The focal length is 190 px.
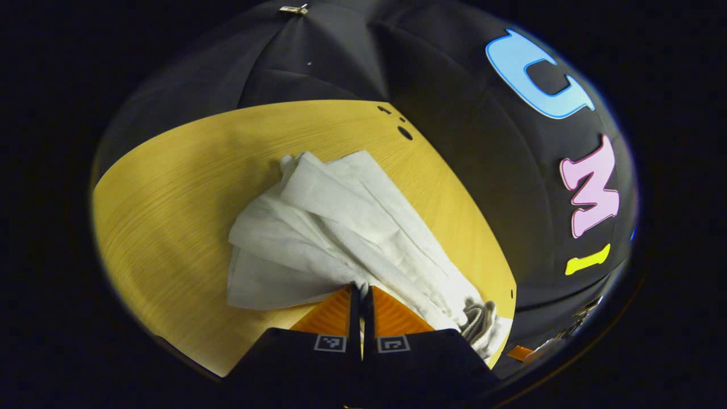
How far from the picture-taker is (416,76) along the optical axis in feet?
1.187

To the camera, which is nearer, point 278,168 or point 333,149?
point 278,168

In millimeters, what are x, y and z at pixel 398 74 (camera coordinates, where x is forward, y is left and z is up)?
(379, -103, 432)

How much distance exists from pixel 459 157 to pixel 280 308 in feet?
1.924

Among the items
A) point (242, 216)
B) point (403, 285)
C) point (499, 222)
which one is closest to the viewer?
point (242, 216)

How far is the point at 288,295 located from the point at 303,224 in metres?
0.064

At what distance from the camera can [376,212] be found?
0.192 metres

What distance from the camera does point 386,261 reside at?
0.545 feet

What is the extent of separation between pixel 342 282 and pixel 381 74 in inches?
22.76

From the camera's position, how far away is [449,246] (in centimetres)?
28.8

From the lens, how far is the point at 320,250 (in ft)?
0.436

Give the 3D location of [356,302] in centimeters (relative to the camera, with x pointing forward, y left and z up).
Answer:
(10.3, 0.4, -6.9)

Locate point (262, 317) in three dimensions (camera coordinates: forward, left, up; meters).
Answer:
(0.094, 0.073, -0.090)

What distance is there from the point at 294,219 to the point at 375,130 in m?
0.268

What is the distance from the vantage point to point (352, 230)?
0.537 ft

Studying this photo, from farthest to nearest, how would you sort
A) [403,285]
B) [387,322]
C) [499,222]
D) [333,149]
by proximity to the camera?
[499,222]
[333,149]
[403,285]
[387,322]

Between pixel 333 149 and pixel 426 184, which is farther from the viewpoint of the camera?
pixel 426 184

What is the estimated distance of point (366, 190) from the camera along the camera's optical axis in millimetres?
209

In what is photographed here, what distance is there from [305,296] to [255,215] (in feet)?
0.259

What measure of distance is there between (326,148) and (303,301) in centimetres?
19.2

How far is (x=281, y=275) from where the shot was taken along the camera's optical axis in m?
0.113

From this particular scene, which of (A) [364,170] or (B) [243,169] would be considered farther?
(A) [364,170]

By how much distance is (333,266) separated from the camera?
5.08 inches
